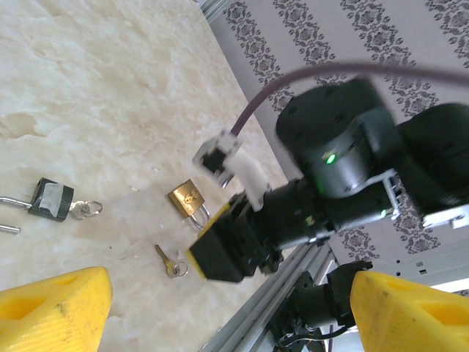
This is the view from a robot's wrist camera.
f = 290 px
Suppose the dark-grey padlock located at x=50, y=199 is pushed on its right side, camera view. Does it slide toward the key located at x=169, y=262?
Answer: No.
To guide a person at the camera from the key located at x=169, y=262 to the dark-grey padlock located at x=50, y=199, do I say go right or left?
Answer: Left.
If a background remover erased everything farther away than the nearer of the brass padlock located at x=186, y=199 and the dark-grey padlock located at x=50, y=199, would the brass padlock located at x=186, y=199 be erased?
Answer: Yes.
